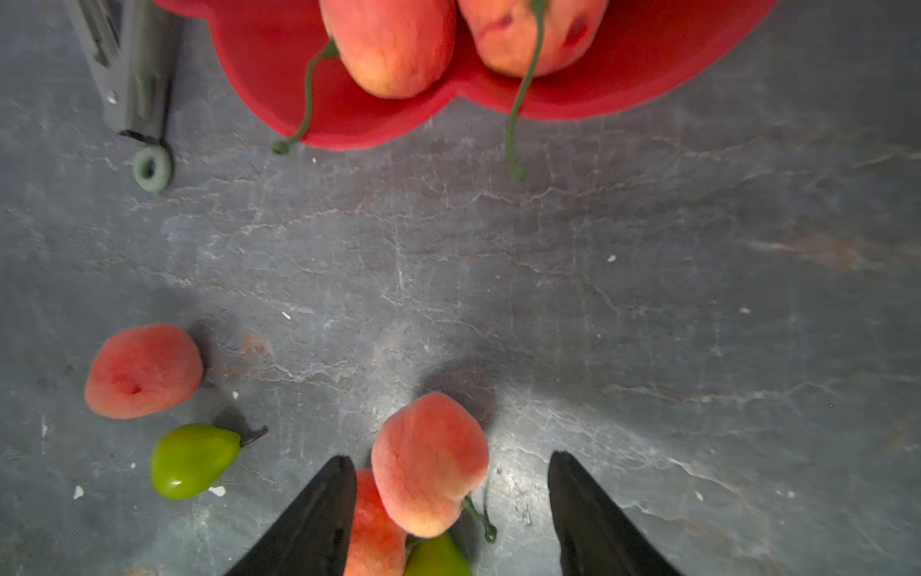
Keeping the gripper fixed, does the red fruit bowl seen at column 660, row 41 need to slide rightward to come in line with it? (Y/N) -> N
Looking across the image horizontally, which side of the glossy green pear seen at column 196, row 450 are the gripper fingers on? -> Right
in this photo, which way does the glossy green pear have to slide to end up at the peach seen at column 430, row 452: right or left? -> Right
